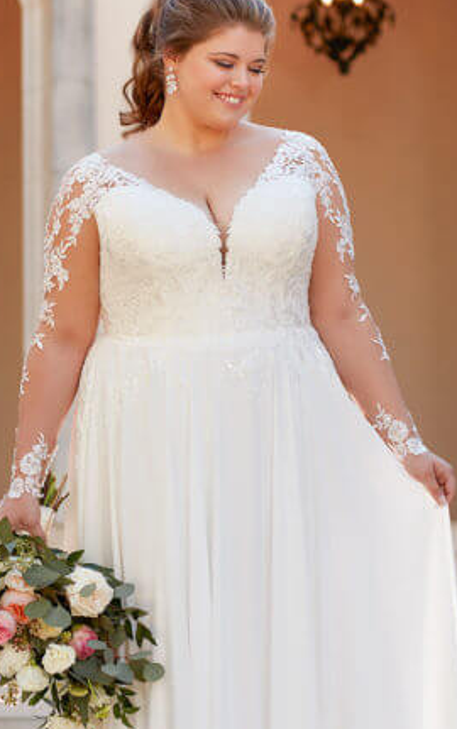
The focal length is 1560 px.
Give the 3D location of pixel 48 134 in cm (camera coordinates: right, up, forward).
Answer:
(-111, 141, 956)

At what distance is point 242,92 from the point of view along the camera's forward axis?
325 cm

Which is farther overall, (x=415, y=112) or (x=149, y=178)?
(x=415, y=112)

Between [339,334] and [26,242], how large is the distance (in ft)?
20.6

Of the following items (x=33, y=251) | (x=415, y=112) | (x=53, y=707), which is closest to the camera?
(x=53, y=707)

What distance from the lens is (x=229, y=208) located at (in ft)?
10.7

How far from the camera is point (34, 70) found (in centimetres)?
976

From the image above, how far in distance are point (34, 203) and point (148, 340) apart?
655 centimetres

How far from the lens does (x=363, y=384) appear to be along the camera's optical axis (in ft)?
11.6

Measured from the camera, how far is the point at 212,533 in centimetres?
316

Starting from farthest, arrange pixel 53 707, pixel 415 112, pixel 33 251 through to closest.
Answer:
1. pixel 415 112
2. pixel 33 251
3. pixel 53 707

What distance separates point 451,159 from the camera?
1353cm

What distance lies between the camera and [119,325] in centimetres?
331

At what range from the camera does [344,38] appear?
11765mm

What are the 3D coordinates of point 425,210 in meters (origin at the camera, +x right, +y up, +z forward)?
(1.70, 1.33, 13.51)

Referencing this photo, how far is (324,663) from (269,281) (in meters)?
0.79

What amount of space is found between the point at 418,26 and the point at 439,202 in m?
1.53

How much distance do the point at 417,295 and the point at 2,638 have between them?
425 inches

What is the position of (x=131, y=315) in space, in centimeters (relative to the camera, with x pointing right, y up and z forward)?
(-21, 10, 329)

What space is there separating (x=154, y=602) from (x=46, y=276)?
2.49 feet

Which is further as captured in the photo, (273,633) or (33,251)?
(33,251)

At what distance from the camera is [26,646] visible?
119 inches

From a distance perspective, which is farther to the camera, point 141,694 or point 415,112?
point 415,112
